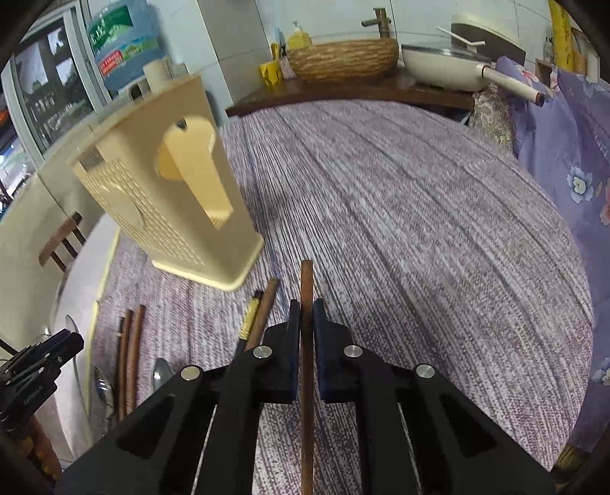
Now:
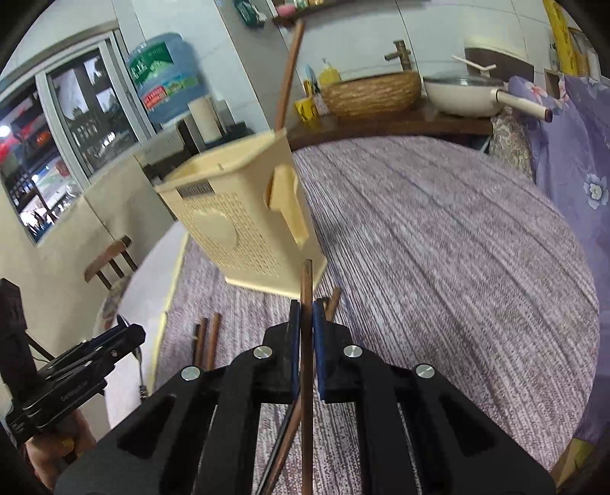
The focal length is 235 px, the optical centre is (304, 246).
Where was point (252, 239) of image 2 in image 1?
[155, 218]
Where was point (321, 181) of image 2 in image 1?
[271, 145]
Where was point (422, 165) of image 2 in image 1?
[392, 130]
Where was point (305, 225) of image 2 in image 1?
[228, 197]
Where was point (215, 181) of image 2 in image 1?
[101, 146]
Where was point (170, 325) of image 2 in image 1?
[101, 317]
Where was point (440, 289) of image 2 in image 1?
[408, 286]
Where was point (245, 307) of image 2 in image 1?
[169, 298]
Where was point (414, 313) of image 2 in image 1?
[372, 319]
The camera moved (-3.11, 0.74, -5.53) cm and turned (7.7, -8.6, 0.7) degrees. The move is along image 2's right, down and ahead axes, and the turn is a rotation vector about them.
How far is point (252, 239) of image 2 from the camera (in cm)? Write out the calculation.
In image 1: (155, 218)
Lens distortion: too large to triangulate
Estimated depth ≈ 20.0 cm
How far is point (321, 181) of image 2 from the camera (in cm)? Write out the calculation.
In image 1: (271, 145)
Lens distortion: too large to triangulate
Estimated depth ≈ 42.9 cm
